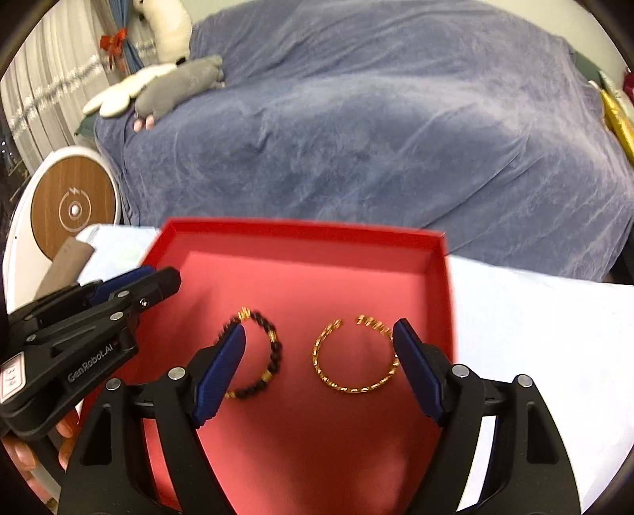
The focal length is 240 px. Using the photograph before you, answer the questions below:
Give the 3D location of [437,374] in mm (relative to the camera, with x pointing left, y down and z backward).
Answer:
(-42, 41, -70)

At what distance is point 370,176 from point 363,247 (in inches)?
17.11

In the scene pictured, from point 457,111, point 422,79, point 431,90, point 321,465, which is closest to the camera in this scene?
point 321,465

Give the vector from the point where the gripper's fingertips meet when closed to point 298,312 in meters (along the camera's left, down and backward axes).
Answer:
(0.016, 0.006, -0.055)

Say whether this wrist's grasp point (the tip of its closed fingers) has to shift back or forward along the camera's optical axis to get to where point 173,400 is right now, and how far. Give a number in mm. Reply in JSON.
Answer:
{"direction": "back", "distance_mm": 73}

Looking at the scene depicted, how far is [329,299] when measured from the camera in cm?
18.9

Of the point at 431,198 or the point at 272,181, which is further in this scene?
the point at 272,181

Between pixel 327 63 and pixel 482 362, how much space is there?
945mm

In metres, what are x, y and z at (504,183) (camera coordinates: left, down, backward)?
(-0.463, -0.183, -0.454)

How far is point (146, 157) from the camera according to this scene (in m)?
0.689

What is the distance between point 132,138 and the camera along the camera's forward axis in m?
0.704

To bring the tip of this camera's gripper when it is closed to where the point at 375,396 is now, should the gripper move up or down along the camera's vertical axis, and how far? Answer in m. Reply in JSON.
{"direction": "down", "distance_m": 0.055}

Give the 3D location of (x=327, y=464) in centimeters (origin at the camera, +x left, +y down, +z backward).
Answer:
(-0.7, 13.1, -11.3)

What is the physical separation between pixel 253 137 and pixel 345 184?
281 mm

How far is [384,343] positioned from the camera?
160 mm

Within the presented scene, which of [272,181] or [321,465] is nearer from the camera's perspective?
[321,465]

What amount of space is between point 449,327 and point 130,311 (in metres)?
0.162

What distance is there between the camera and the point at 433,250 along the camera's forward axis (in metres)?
0.164

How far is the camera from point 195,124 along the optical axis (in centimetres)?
60.5

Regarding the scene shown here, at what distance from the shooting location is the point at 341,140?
531 millimetres

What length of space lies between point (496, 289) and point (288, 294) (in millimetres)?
178

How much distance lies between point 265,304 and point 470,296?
16.8cm

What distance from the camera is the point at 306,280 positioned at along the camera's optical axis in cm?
20.1

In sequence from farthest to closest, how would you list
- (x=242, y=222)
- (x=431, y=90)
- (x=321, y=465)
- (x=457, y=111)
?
1. (x=431, y=90)
2. (x=457, y=111)
3. (x=242, y=222)
4. (x=321, y=465)

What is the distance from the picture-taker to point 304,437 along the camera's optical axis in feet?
0.415

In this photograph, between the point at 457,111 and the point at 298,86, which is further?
the point at 298,86

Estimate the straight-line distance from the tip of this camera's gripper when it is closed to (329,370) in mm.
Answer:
48
